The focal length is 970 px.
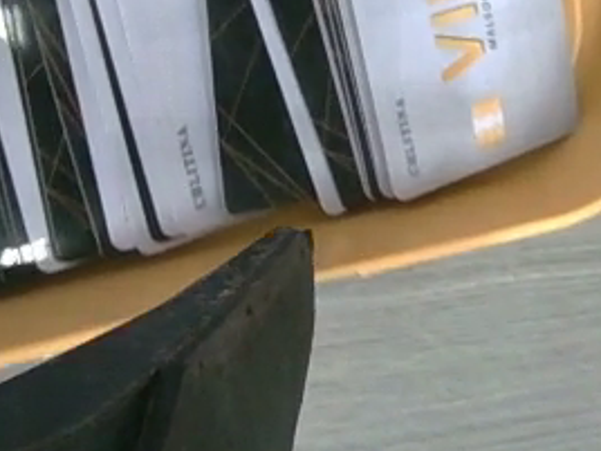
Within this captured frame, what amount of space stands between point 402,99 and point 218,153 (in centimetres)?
4.0

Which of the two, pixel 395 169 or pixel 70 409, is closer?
pixel 70 409

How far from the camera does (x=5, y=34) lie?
19.4cm

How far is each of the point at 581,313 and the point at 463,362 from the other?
3.6 centimetres

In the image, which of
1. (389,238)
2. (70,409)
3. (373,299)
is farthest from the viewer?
(373,299)

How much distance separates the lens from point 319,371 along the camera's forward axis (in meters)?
0.251

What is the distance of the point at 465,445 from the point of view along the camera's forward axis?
0.267m

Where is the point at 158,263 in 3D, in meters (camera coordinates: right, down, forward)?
(-0.028, 0.007, 0.212)

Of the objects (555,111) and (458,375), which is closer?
(555,111)

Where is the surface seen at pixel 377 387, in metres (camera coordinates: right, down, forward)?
(0.021, 0.041, 0.256)

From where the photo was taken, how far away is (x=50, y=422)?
0.083 metres

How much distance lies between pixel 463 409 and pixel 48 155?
0.127 meters

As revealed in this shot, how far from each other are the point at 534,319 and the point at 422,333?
0.032 meters

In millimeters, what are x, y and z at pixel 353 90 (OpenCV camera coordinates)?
(12, -29, 210)

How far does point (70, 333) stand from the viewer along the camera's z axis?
0.629 feet

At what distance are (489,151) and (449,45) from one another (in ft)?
0.089

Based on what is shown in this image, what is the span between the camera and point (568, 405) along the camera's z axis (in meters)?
0.269

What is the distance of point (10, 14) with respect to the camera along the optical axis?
193mm

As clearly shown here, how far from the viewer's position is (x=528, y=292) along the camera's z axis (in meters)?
0.256

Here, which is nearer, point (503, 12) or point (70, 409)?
point (70, 409)

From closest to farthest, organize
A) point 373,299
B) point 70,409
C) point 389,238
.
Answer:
point 70,409
point 389,238
point 373,299

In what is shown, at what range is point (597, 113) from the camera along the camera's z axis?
22.4cm
